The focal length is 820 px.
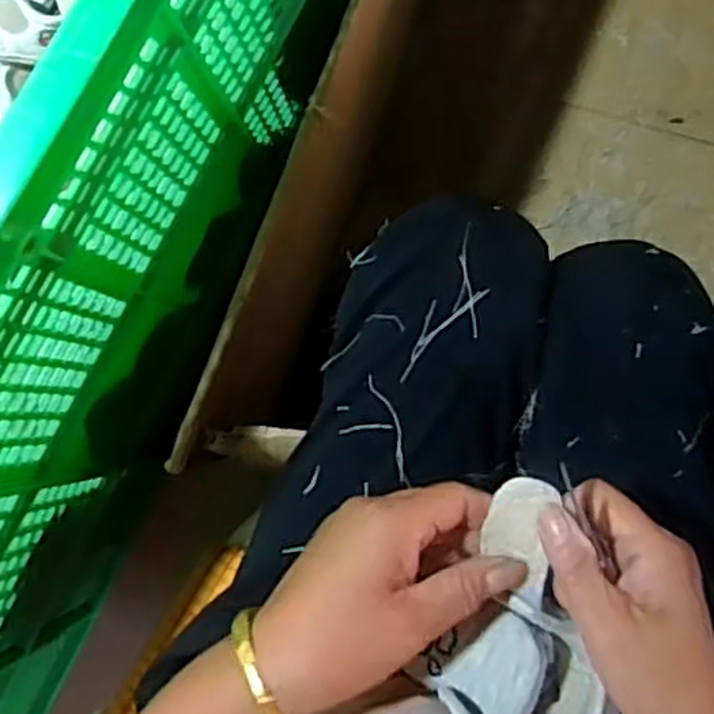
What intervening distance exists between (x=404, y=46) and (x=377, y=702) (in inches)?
27.06

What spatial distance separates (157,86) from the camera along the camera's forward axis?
45.1 cm

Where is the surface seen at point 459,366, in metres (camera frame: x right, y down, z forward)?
(0.058, 0.001, 0.458)

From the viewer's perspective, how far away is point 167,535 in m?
0.905

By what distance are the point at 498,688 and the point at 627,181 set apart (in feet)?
1.961

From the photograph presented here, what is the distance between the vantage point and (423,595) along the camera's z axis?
0.374 metres

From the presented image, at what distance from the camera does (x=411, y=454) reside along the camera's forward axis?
0.461m

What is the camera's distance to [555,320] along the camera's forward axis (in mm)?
477

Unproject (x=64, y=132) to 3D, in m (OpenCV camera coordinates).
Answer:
(-0.132, -0.106, 0.373)

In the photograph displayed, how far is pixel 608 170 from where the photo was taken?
0.855m

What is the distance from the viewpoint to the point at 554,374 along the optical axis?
47.9cm

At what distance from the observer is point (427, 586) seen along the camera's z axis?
1.239 feet

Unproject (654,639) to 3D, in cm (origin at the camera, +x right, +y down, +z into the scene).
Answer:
(12.6, 11.4, 35.8)

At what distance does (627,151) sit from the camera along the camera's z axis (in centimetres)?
84.7
